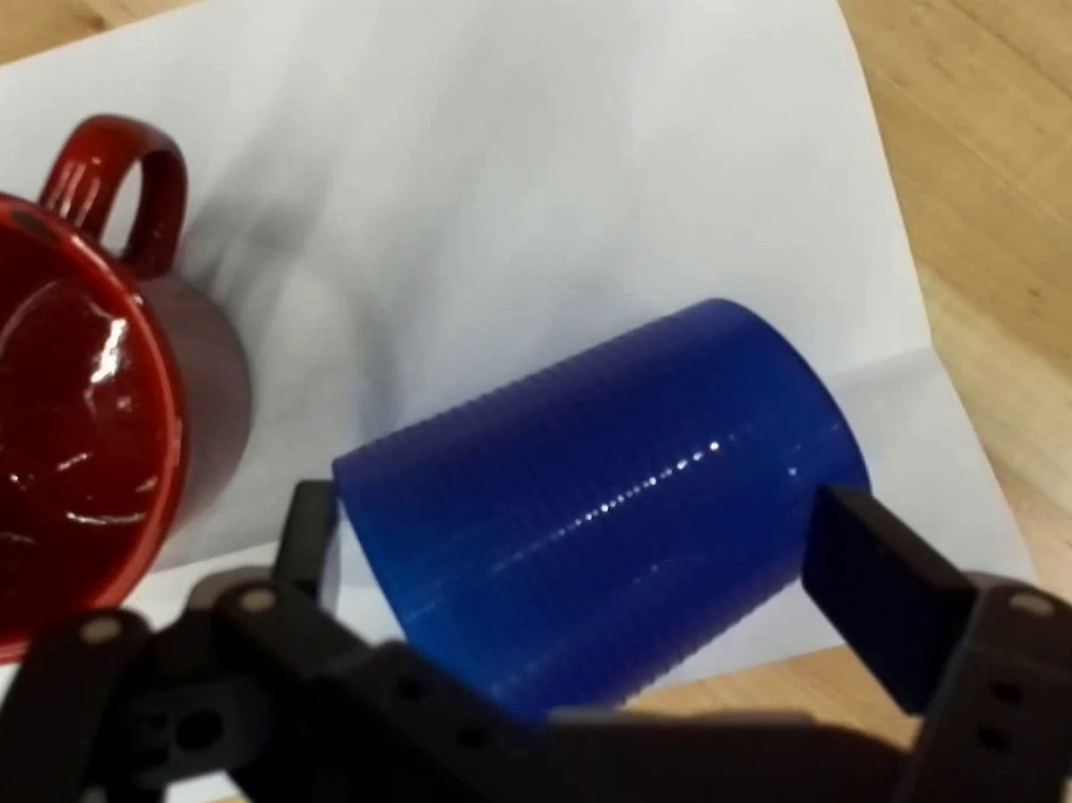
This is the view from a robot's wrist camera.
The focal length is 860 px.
Operator: From this photo, how wide is the ribbed blue cup in inches?
Robot: Approximately 2.5 inches.
Operator: Can you estimate how far the ribbed blue cup near x=580, y=516 is from the thin white paper sheet near x=502, y=173 in inches?
Robot: Approximately 4.5 inches.
Operator: Range to the ribbed blue cup in inches?
Robot: Approximately 6.1 inches.
